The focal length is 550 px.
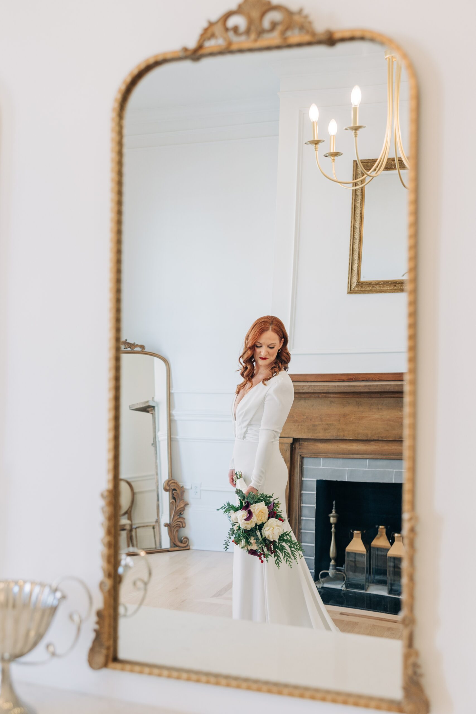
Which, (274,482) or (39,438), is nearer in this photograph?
(39,438)

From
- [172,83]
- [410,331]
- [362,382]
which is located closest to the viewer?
[410,331]

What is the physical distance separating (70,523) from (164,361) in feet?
1.44

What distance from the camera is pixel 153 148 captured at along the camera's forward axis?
1282 millimetres

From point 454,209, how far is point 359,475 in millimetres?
730

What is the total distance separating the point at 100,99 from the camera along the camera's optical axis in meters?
1.22

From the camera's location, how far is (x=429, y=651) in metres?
0.99

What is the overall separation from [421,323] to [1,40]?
1174 millimetres

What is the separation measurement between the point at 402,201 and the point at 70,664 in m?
1.29

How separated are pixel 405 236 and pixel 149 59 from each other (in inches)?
26.0

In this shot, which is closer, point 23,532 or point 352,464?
point 23,532

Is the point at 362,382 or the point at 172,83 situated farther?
the point at 362,382

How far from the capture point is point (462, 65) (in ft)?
3.34

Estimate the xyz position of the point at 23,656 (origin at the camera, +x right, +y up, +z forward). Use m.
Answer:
(-0.43, -0.60, 1.10)

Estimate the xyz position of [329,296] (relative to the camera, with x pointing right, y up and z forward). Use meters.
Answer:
(0.25, 0.17, 1.52)

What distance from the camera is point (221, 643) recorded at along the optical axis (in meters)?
1.15

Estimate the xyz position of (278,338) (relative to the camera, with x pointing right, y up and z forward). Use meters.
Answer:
(0.12, 0.06, 1.61)

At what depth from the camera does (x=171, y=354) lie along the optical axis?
142cm

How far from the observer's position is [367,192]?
142 centimetres

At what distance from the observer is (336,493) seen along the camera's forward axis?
148 cm

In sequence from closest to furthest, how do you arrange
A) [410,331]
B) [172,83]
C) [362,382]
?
[410,331] < [172,83] < [362,382]

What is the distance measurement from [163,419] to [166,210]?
539 millimetres

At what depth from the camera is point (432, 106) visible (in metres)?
1.03
